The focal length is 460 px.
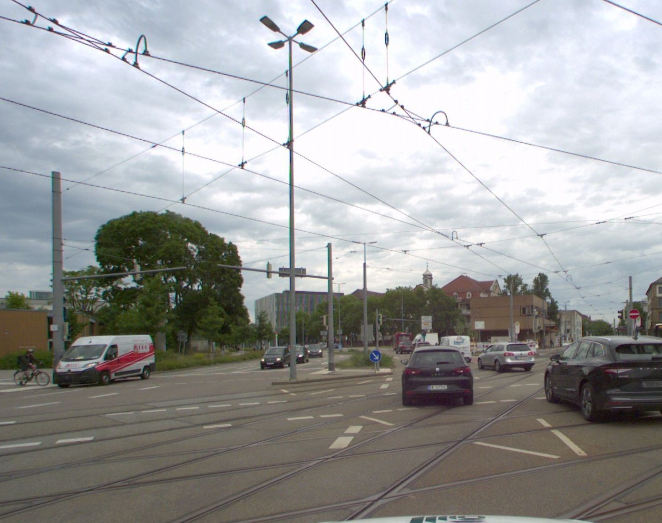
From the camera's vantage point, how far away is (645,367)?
6.17m

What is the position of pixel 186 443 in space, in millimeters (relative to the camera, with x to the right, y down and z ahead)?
(-2182, 2828, 7581)

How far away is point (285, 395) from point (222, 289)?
53.8m

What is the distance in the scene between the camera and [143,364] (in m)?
27.9

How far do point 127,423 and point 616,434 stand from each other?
9.44 meters

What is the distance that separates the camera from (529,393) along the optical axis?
11.7 m

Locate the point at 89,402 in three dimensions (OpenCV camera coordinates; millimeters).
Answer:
(-6877, 4229, 15229)

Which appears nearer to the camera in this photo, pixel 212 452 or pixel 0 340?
pixel 212 452

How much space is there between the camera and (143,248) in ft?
221

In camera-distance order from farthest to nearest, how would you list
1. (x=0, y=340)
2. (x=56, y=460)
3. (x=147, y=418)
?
(x=0, y=340) > (x=147, y=418) > (x=56, y=460)

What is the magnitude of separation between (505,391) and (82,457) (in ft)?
33.1

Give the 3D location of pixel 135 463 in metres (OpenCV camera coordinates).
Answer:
(-2.46, 2.62, 6.43)

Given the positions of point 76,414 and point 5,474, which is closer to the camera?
point 5,474

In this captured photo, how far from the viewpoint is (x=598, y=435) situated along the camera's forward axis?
20.0 ft

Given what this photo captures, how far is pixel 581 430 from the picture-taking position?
6.48 meters

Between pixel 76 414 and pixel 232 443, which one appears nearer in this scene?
pixel 232 443

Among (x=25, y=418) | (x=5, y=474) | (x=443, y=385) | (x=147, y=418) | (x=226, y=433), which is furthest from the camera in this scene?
(x=25, y=418)

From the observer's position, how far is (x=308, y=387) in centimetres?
1642

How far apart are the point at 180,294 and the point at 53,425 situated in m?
70.6

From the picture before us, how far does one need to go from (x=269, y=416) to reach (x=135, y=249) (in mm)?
64010

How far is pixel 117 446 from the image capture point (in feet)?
25.4

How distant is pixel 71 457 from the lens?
7.26 metres

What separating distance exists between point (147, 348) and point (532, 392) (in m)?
22.9
